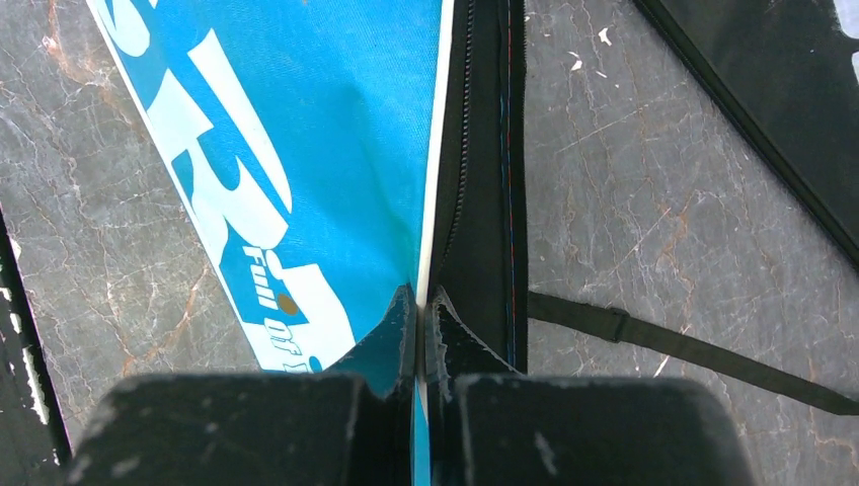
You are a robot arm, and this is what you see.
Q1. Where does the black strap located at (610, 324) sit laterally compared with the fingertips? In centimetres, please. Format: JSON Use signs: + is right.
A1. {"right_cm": 12.8}

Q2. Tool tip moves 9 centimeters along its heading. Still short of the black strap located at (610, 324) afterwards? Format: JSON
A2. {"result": false}

